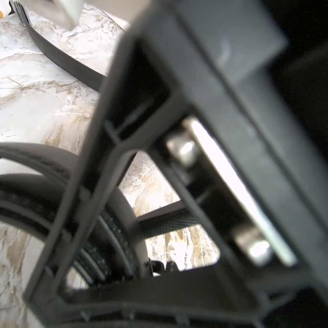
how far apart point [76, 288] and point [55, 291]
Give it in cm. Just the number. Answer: 0.8
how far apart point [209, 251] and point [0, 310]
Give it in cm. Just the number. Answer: 21.1
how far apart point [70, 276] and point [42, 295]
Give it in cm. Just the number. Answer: 2.7
